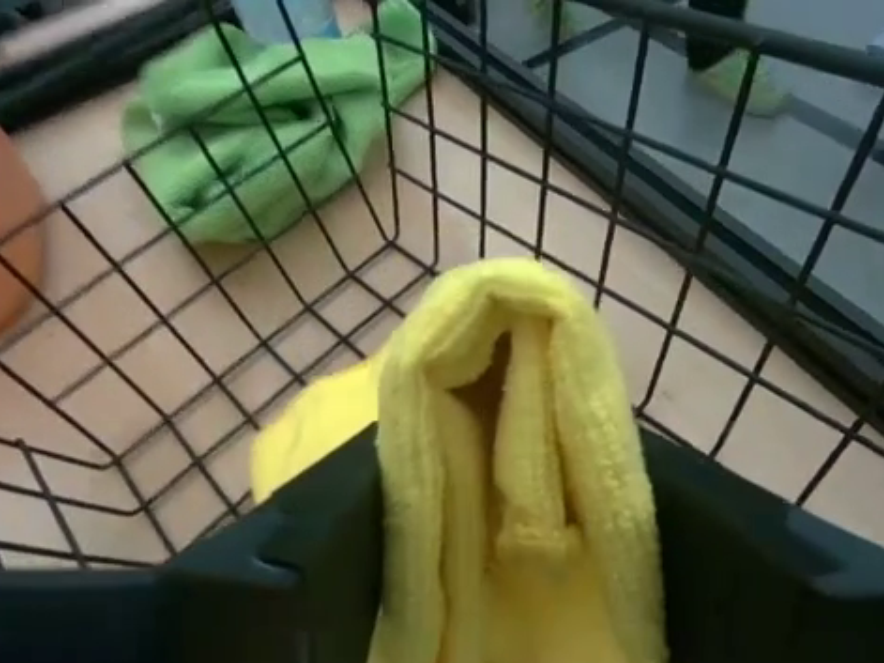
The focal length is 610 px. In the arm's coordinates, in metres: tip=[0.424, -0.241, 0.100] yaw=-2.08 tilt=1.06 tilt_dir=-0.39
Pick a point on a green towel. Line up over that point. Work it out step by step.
Green towel: at (186, 81)
Spot straight below the gripper: (516, 443)
Gap right in the image ≈ -0.153 m
Gap up in the image ≈ 0.234 m
Image right, in the arm's axes = (cos(yaw), sin(yaw)) = (cos(-2.08), sin(-2.08)) = (-0.487, -0.873)
Image up, in the arm's axes = (-sin(yaw), cos(yaw)) = (0.873, -0.487)
Move = gap right × image right + gap up × image up = -0.153 × (-0.487, -0.873) + 0.234 × (0.873, -0.487) = (0.279, 0.020) m
New position = tip + move = (0.424, -0.241) + (0.279, 0.020) = (0.703, -0.221) m
Distance to move = √(0.279² + 0.020²) = 0.280 m
Lined up before the move (within 0.02 m)? 0.280 ≥ 0.02, so no
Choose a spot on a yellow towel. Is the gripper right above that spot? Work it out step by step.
Yellow towel: at (520, 594)
Spot straight below the gripper: (516, 443)
Gap right in the image ≈ -0.001 m
Gap up in the image ≈ -0.027 m
Image right, in the arm's axes = (cos(yaw), sin(yaw)) = (cos(-2.08), sin(-2.08)) = (-0.487, -0.873)
Image up, in the arm's axes = (-sin(yaw), cos(yaw)) = (0.873, -0.487)
Move = gap right × image right + gap up × image up = -0.001 × (-0.487, -0.873) + (-0.027) × (0.873, -0.487) = (-0.023, 0.014) m
New position = tip + move = (0.424, -0.241) + (-0.023, 0.014) = (0.401, -0.227) m
Distance to move = √((-0.023)² + 0.014²) = 0.027 m
Lined up (within 0.02 m)? 0.027 ≥ 0.02, so no
